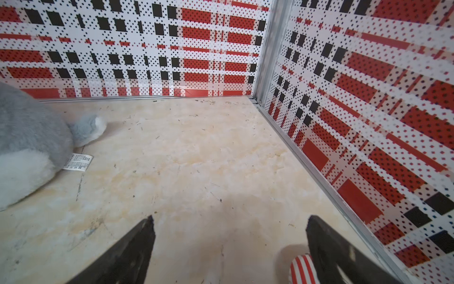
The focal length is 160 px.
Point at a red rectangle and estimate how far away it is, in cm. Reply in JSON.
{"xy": [193, 33], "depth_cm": 39.9}
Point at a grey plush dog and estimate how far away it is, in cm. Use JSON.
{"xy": [38, 140], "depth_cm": 19.8}
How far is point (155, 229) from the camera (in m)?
0.193
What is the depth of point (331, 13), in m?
0.304
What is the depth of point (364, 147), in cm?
26.5
